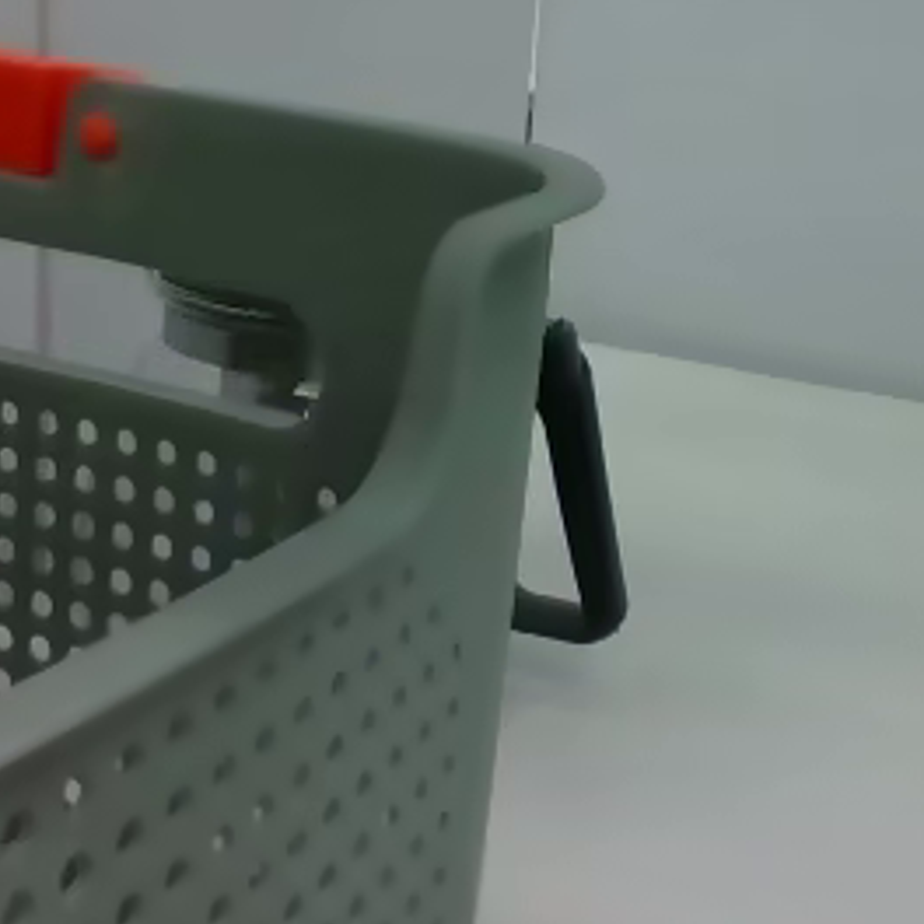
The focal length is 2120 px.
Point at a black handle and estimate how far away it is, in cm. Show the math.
Position in the image: (565, 379)
Edges: (570, 327), (570, 642)
Apparent size = 642 − 327 = 315 px
Actual size ≈ 9.3 cm
Distance from the camera = focal length × actual size ÷ apparent size = 2120 × 9.3 ÷ 315 = 62.6 cm
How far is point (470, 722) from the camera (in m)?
0.361
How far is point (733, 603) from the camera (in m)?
0.692
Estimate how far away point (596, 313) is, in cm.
100.3
